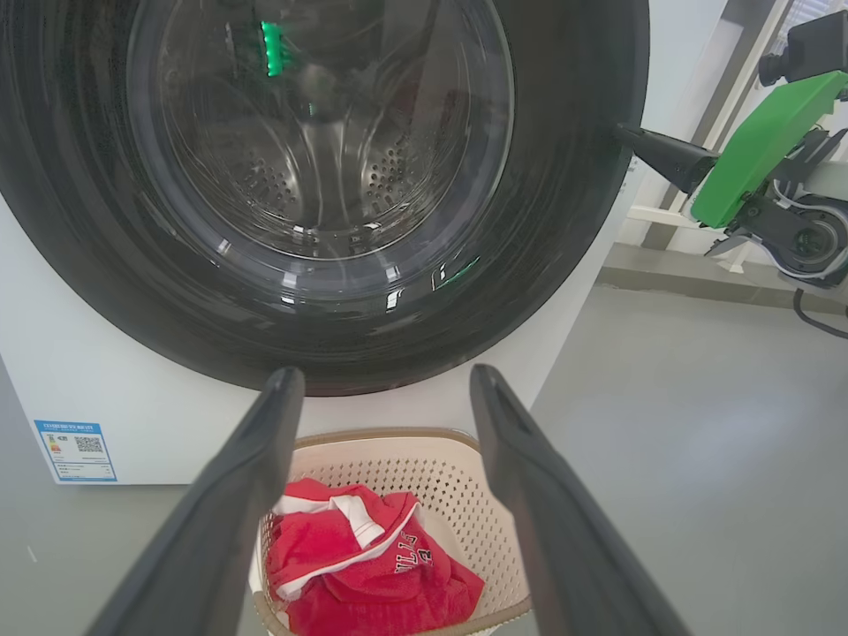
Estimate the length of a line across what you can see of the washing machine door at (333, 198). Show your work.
True size: about 48.9 cm
Opposite edges: (4, 198), (614, 198)
Size in the image = 614 - 4 = 610 px
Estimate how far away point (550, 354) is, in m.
0.536
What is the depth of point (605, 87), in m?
0.314
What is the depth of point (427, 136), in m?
0.378
